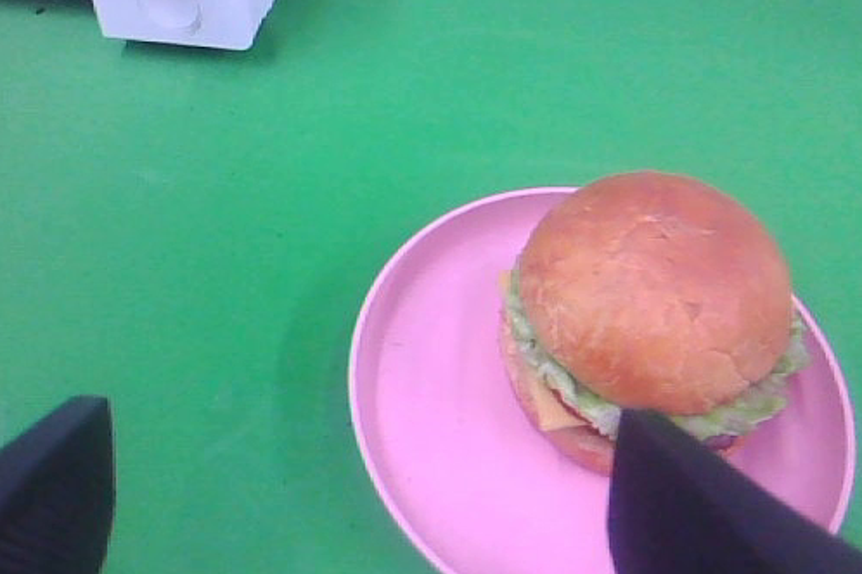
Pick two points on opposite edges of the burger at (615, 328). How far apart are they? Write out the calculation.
Physical size ≈ 10.3 cm
Edges: (506, 356), (789, 285)
Size in pixels = sqrt((789 - 506)^2 + (356 - 285)^2) = 292 px
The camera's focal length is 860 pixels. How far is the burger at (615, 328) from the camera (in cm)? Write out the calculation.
Depth = focal length * physical size / size in pixels = 860 * 10.3 / 292 = 30.3 cm
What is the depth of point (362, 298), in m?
0.409
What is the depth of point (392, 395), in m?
0.361
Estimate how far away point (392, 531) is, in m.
0.338
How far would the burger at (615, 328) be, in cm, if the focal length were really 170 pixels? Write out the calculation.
Depth = focal length * physical size / size in pixels = 170 * 10.3 / 292 = 6.0 cm
